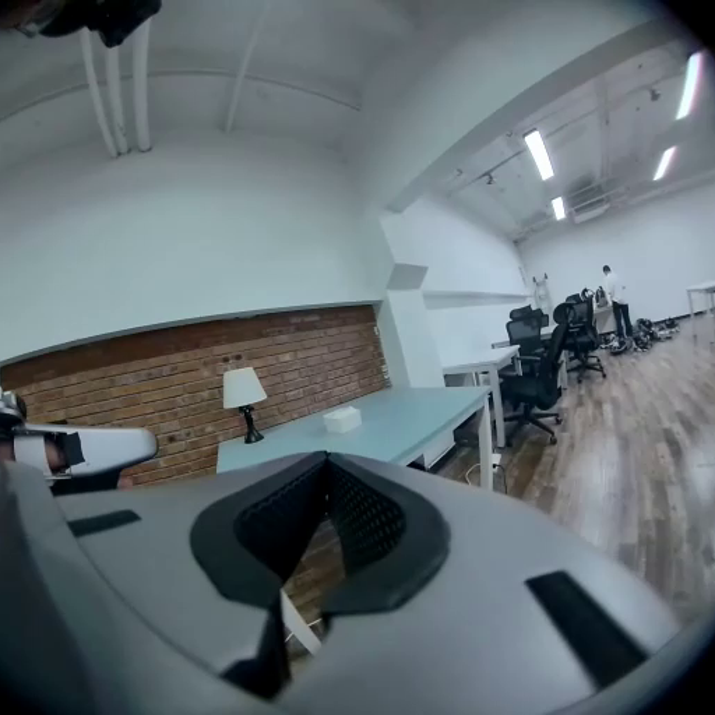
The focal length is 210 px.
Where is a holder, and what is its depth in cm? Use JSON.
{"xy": [340, 416], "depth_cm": 84.1}
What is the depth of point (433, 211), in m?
2.241
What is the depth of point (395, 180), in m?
1.252
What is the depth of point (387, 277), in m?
1.440
